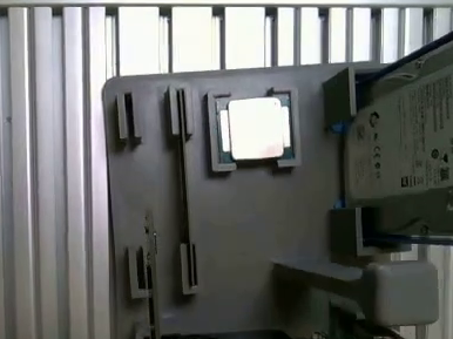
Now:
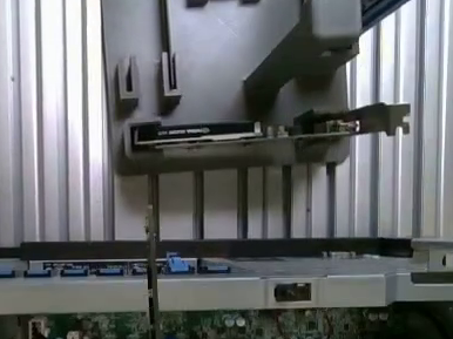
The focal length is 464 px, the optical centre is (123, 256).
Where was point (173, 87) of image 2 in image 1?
[192, 283]
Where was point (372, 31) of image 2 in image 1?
hidden
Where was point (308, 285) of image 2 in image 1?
out of view
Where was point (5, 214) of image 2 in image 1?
out of view
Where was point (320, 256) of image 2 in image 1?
out of view
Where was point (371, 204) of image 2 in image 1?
out of view
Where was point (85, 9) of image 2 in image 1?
[89, 178]
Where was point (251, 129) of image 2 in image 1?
out of view
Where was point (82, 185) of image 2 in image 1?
out of view
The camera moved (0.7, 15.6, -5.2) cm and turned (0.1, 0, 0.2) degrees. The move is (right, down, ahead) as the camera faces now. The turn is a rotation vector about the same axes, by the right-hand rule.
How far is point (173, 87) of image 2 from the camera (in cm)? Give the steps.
Same point in image 1: (192, 283)
Lens distortion: small
With the camera's turn undone = (192, 283) rotated by (-0.1, 0, -0.2) degrees = (192, 284)
Shift in y = 284 - 87 = 197 px
Pixels from centre = 284 - 256 = 28 px
Depth = (focal length * move down - pixels from centre * move ahead) / shift = (464 * 15.6 - 28 * (-5.2)) / 197 = (7238.4 - (-145.6)) / 197 = 7384 / 197 = 37.5 cm
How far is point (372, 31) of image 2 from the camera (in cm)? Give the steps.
Same point in image 1: hidden, so can't triangulate
Estimated depth ~ 40.8 cm
